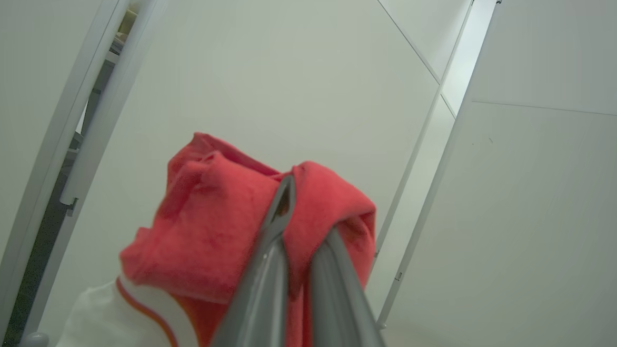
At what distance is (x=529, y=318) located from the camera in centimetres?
77.3

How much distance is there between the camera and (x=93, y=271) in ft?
1.494

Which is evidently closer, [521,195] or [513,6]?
[521,195]

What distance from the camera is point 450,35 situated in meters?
1.007

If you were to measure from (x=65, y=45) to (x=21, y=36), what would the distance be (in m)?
0.050

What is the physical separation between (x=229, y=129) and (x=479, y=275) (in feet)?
3.081

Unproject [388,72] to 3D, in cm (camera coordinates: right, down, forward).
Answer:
(26.6, -33.5, 85.5)

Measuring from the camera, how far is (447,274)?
0.944 m

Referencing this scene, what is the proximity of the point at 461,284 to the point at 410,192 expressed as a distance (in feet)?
1.249

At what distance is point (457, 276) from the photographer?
925mm

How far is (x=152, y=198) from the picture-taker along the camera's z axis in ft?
1.610

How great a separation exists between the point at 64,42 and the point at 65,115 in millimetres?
106

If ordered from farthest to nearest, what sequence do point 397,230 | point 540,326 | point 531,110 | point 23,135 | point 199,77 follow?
point 397,230 → point 531,110 → point 540,326 → point 199,77 → point 23,135

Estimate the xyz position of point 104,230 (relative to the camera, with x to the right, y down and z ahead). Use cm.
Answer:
(-37.2, 10.4, 45.0)

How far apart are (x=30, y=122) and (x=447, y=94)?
128.1 cm

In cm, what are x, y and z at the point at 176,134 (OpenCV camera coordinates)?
(-25.6, -7.6, 48.7)

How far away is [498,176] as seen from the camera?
2.941 feet

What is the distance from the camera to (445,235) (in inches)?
37.58

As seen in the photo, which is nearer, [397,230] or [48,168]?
[48,168]

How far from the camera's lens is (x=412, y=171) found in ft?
3.528

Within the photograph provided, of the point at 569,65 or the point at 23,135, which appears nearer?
the point at 23,135

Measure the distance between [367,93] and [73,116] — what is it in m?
0.723

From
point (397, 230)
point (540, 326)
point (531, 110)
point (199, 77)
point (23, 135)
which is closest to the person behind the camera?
point (23, 135)
